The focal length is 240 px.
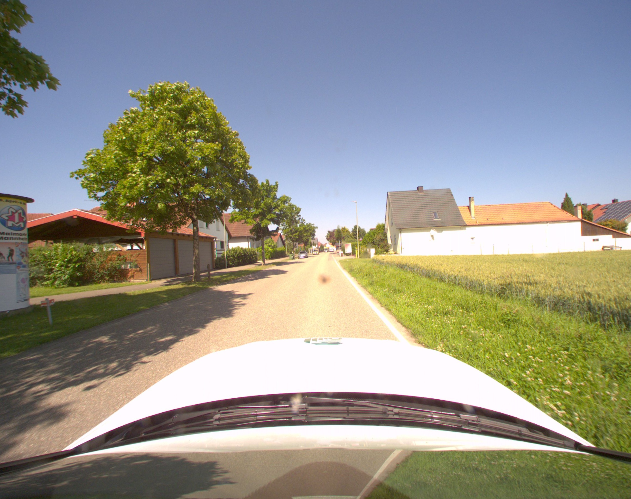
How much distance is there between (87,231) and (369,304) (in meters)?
17.8

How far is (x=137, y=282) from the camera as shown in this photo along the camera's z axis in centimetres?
1433

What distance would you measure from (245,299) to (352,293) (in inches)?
140

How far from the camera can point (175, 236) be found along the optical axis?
1712cm

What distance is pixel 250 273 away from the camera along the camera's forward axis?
17.9 metres

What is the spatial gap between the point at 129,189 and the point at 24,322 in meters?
5.06

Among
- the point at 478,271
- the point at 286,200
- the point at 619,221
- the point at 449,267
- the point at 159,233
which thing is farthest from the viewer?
the point at 619,221

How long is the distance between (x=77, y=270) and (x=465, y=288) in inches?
737

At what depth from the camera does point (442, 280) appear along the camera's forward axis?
9.22 m

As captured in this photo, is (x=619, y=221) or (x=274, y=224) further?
(x=619, y=221)

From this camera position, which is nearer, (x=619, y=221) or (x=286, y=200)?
(x=286, y=200)

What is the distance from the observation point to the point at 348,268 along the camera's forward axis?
17.3m

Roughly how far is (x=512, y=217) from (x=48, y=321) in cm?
4302

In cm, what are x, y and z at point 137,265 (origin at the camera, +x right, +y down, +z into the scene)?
(-1109, 105, 1433)

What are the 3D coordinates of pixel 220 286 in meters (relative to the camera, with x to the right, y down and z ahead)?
(-4.80, 1.85, 11.38)

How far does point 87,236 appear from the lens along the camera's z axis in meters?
14.5

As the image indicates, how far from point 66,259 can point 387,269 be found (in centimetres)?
1719

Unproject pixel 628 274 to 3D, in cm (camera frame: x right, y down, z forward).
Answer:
(894, 77, 683)

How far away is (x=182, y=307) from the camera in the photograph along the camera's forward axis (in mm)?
7011

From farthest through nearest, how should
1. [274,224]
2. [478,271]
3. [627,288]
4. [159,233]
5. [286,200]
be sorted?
[274,224], [286,200], [159,233], [478,271], [627,288]

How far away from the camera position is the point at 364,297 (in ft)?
24.7

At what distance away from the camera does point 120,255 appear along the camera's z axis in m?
14.4

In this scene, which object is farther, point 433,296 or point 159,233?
point 159,233
